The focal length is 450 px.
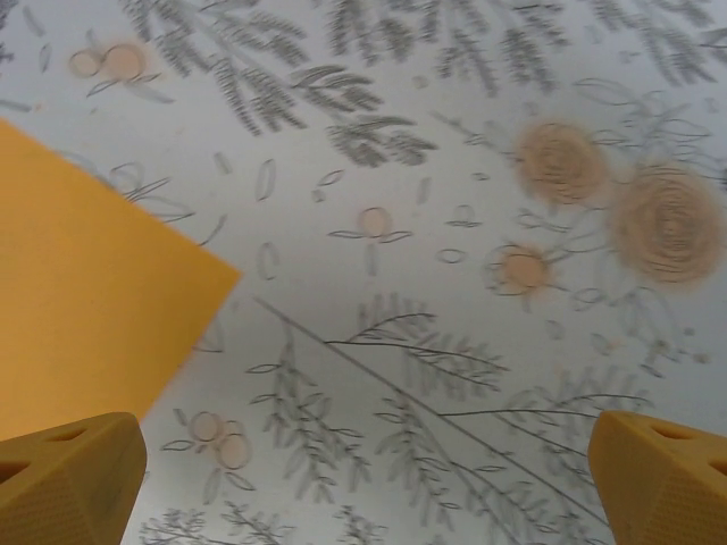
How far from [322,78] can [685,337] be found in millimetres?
143

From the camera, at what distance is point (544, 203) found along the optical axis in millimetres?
144

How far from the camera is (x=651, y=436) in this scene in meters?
0.078

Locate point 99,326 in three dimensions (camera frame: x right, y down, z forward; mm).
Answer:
(-75, 15, 125)

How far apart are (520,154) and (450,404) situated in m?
0.082

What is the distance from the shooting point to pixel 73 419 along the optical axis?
0.122 meters

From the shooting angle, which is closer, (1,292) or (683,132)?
(1,292)

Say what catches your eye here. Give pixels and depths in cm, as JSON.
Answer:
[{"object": "sheet", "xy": [80, 295], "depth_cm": 12.6}]

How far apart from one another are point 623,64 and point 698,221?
5.9 cm

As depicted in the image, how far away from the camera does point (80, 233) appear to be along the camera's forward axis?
0.128 m

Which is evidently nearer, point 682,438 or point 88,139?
point 682,438

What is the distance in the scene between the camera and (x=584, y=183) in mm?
146

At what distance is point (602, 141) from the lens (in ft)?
0.486

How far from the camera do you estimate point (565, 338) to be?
5.48 inches

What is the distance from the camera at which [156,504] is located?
0.399ft

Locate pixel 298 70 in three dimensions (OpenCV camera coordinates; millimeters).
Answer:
(-21, -63, 140)

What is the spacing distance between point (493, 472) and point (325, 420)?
0.052 m

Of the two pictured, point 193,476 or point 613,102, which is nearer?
point 193,476
